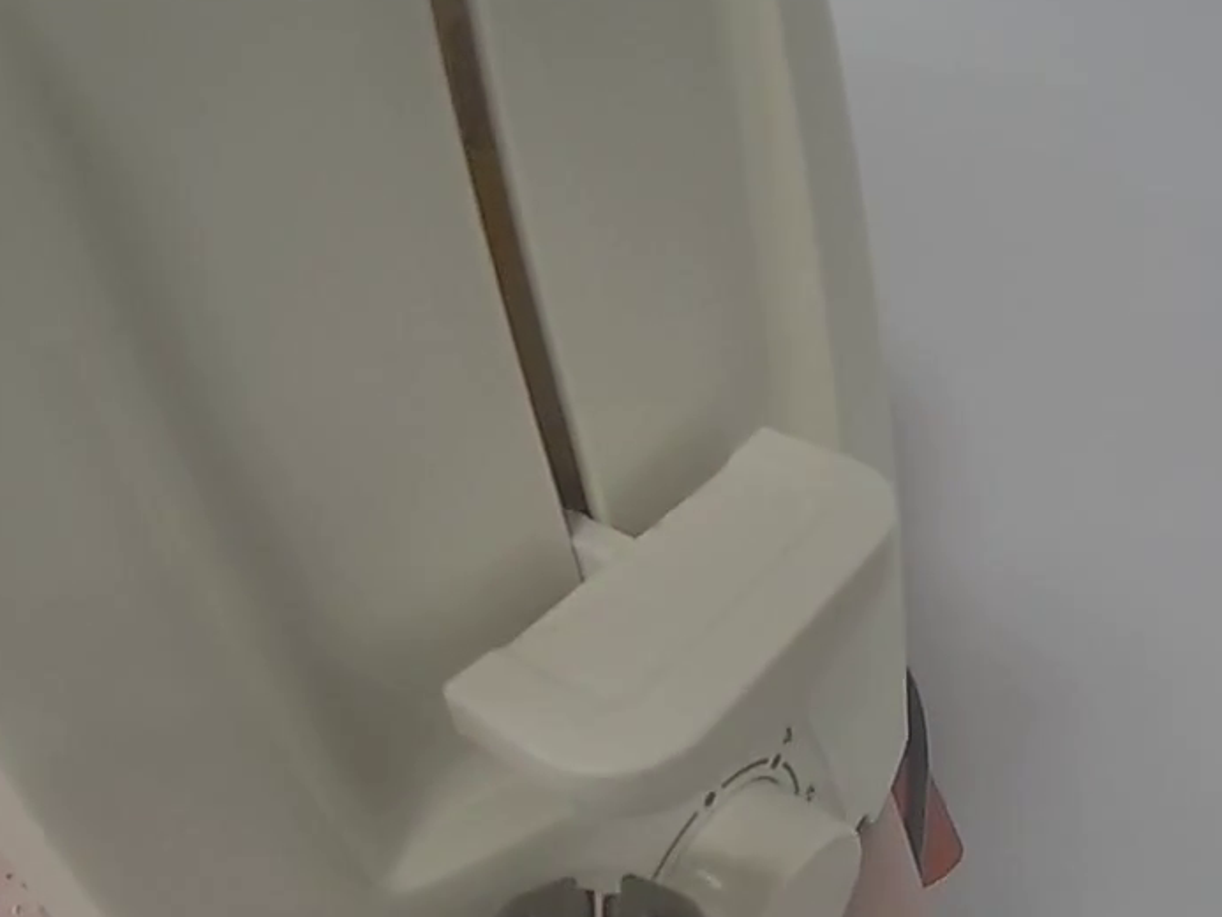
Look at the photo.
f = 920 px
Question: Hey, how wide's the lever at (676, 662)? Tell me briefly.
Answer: 2.5cm wide.

